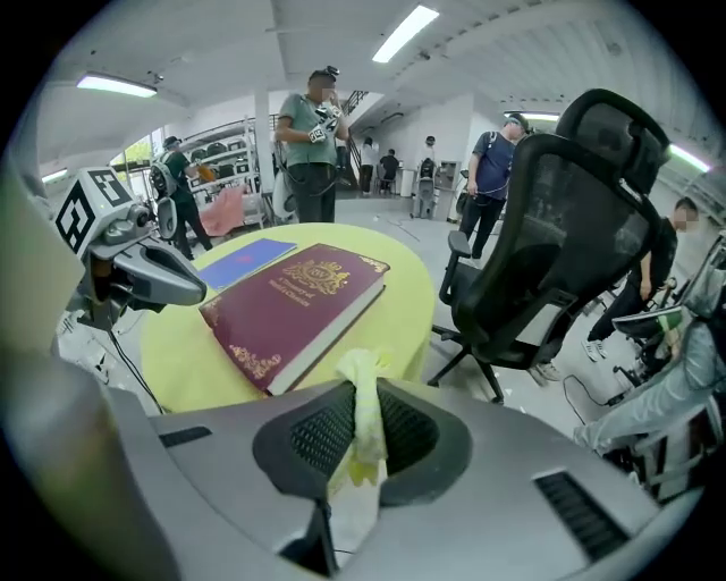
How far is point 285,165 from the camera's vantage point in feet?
3.610

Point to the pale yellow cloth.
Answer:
[360,437]

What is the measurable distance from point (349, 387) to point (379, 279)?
0.160 m

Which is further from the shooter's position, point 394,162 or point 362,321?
point 394,162

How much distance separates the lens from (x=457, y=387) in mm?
881

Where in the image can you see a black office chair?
[567,217]

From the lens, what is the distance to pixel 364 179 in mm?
4384

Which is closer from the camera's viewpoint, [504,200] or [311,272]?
[311,272]

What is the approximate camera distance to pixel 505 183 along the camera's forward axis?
125.6 centimetres

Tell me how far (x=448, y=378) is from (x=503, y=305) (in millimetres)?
694

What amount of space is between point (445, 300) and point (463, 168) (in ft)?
11.741

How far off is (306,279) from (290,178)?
1314 millimetres

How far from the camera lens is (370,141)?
3709mm

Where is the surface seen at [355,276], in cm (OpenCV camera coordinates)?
(-1.5, -2.2, 22.3)

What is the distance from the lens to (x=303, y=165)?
1014 millimetres

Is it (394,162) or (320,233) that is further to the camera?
(394,162)

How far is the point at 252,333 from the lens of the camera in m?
0.145

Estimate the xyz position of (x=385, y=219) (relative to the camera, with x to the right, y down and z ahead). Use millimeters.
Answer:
(374, -1522, 3345)

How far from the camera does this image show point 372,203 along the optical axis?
3.815 m
